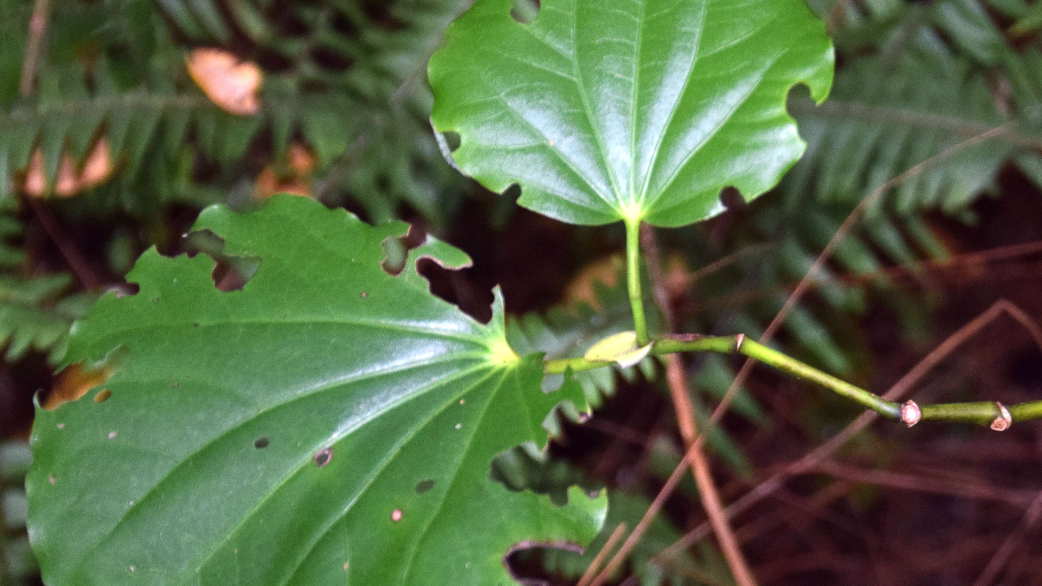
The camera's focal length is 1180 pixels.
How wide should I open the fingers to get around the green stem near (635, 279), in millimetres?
3 millimetres

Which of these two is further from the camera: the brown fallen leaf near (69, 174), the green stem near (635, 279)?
the brown fallen leaf

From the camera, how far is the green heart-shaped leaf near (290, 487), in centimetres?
24.9 centimetres

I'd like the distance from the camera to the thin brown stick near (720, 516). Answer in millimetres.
345 millimetres

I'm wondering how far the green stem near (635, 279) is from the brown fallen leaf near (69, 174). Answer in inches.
7.5 inches

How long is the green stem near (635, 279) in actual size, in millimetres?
28 millimetres

